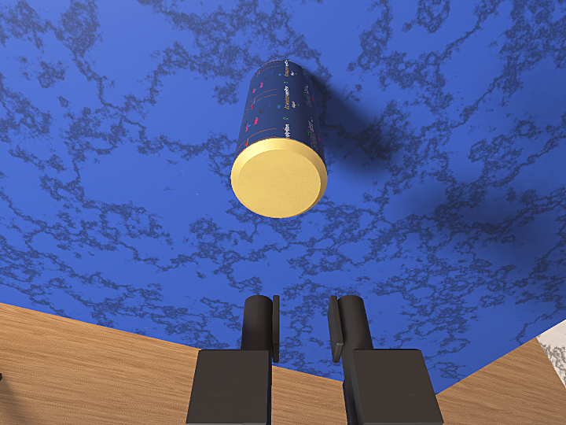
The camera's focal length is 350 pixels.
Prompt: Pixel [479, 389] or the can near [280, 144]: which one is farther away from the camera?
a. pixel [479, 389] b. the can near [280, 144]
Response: a. pixel [479, 389]

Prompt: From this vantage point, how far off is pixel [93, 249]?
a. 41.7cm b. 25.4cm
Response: a. 41.7cm

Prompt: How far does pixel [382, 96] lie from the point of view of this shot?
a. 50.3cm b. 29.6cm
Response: b. 29.6cm

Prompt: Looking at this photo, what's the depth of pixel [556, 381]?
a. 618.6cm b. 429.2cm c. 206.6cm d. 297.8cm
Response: c. 206.6cm

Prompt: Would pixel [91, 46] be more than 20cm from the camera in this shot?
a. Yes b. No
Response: a. Yes

